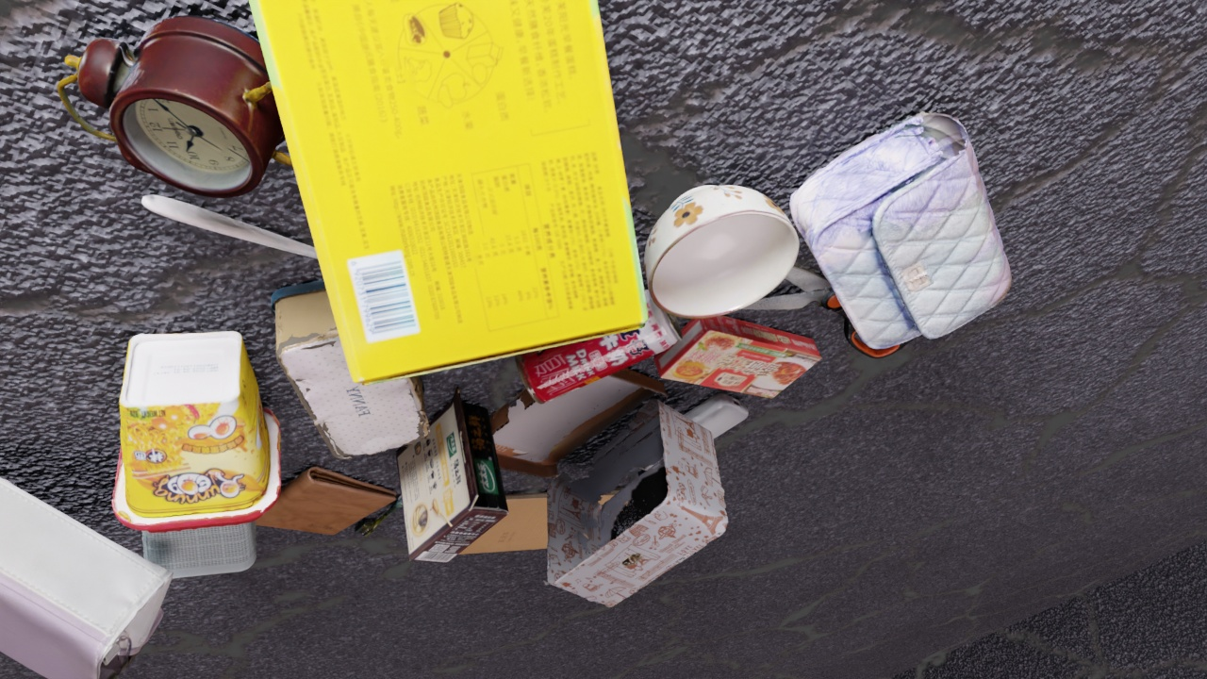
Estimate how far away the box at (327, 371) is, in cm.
66.9
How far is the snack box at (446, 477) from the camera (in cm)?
78.4
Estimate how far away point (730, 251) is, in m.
0.609
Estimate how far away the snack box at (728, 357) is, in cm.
82.0
